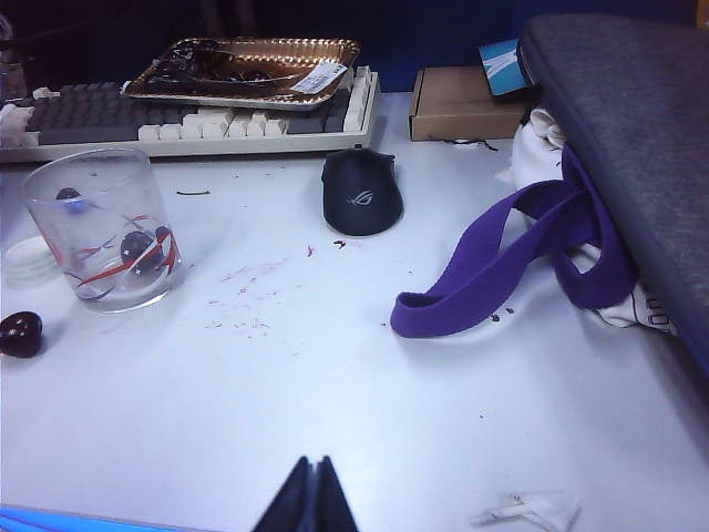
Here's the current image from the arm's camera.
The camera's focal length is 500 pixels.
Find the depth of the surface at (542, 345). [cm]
About 29.2 cm
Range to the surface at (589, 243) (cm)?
About 31.0 cm
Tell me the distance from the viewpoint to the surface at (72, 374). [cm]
About 30.4 cm
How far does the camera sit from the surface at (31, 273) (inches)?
About 15.2 in
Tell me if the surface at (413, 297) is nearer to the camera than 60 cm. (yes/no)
Yes
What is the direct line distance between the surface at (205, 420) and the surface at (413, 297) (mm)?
About 133 mm
